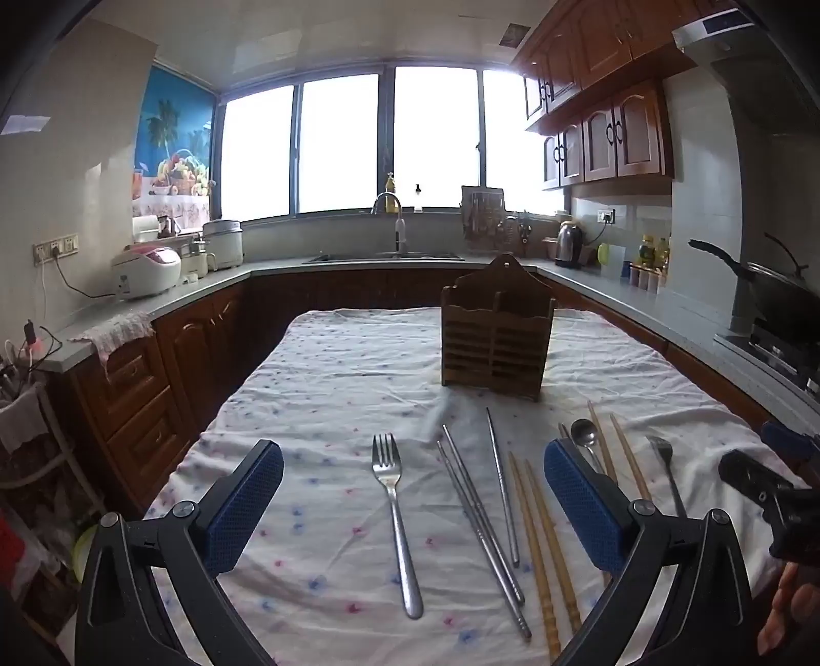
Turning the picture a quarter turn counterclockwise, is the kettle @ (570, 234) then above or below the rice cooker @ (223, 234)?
Above.
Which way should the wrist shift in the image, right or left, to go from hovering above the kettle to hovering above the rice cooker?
Left.
